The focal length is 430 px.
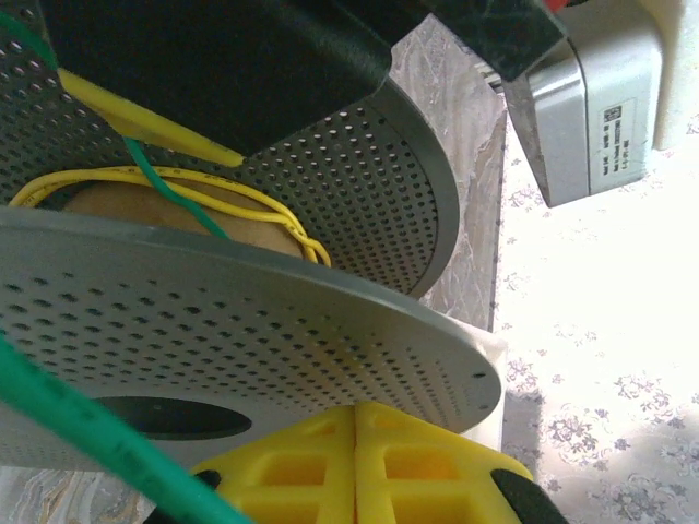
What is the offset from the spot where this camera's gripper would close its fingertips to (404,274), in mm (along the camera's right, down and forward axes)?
(21, -31, 81)

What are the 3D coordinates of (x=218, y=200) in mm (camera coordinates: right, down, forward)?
(-41, -19, 132)

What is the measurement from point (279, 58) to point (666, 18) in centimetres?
7.2

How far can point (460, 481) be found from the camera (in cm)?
6.1

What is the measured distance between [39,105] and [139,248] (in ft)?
0.281

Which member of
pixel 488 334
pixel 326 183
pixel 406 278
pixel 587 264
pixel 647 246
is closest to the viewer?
pixel 326 183

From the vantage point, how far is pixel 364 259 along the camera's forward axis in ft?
0.542

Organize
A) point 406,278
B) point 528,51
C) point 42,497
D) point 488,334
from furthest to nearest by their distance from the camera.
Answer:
point 488,334
point 42,497
point 406,278
point 528,51

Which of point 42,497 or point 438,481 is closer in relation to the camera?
point 438,481

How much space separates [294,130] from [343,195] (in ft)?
0.185

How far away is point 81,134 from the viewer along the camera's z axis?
0.115m

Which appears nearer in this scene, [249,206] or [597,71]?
[597,71]

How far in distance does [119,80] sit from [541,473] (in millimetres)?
556

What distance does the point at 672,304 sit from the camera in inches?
17.36

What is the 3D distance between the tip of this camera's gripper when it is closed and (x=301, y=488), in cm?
3.4

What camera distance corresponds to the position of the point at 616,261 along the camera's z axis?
48.6 cm

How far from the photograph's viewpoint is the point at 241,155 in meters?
0.088

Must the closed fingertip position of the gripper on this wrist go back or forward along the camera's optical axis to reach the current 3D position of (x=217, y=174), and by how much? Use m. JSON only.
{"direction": "forward", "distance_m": 0.034}

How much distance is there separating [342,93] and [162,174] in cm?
7.2

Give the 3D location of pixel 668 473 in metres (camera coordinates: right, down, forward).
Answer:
(0.308, 0.205, 0.410)

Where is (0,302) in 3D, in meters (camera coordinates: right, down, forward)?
(-0.054, 0.006, 0.065)

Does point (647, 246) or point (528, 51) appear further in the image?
point (647, 246)

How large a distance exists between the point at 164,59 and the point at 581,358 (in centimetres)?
52.9

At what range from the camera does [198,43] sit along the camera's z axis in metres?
0.067

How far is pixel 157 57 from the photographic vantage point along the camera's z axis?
0.069 meters

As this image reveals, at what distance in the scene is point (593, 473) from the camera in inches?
17.72

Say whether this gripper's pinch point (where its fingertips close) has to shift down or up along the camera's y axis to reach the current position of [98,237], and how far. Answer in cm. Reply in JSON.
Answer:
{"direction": "up", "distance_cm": 3.8}
